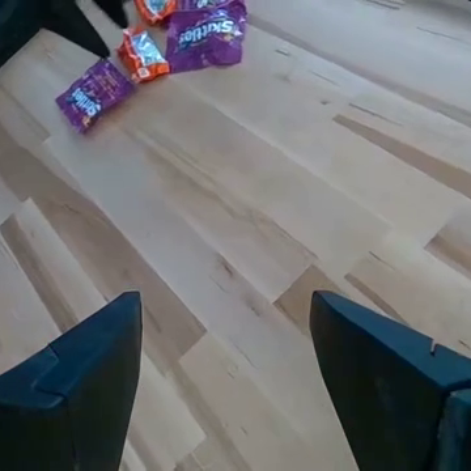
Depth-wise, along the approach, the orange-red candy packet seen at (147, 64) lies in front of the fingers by 353 mm.
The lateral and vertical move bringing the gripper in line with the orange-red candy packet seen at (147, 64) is 60 mm left and 69 mm up.
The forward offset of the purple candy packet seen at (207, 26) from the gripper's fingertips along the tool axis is 352 mm.
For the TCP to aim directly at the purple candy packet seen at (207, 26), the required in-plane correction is 1 mm left and 103 mm up.
